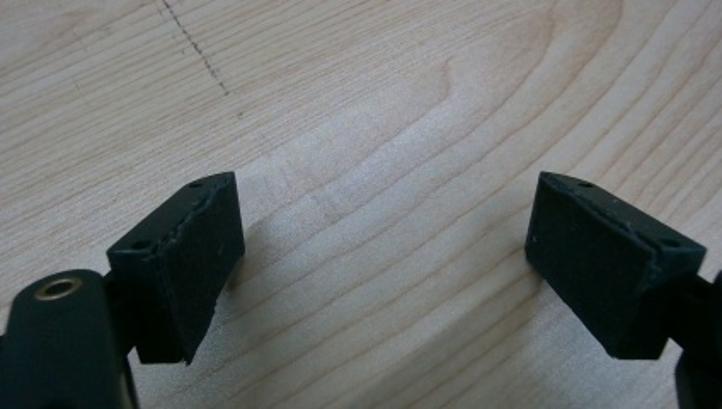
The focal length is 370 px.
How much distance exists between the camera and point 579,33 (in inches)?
5.48

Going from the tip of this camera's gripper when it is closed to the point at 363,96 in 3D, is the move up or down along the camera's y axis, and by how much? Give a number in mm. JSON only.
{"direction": "up", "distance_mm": 32}

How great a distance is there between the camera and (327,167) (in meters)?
0.114

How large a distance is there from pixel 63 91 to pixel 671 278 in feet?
0.563

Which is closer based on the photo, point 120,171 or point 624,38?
point 120,171

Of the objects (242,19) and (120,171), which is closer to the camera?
(120,171)

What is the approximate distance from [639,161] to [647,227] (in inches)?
2.57

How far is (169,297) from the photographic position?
0.210 ft

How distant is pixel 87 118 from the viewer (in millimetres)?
119

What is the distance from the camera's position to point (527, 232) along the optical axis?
0.106 metres

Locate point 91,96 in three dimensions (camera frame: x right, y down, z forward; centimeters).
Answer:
(-9.0, -3.6, 12.2)

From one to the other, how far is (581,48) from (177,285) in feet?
0.501

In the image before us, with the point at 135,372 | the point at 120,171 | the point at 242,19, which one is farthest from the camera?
the point at 242,19

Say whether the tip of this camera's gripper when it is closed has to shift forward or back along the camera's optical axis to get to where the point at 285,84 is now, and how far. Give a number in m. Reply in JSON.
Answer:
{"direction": "forward", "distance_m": 0.018}

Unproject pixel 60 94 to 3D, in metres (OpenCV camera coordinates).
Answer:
(-0.100, -0.037, 0.122)

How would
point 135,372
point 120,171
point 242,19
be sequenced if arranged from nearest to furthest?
point 135,372 → point 120,171 → point 242,19

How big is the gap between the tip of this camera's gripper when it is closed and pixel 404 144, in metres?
0.020

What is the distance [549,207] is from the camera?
0.283ft

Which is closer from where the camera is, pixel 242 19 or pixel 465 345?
pixel 465 345

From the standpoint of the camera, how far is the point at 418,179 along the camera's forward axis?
0.113 meters

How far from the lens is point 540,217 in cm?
9.0

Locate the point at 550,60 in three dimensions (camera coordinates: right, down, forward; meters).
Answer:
(0.069, -0.052, 0.133)

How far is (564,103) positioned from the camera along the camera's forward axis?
126 millimetres

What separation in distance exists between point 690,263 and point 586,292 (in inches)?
0.77

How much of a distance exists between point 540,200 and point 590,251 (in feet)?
0.060

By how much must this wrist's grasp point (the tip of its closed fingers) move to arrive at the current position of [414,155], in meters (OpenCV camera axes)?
(0.012, -0.011, 0.008)

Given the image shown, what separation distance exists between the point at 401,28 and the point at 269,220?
8.8 cm
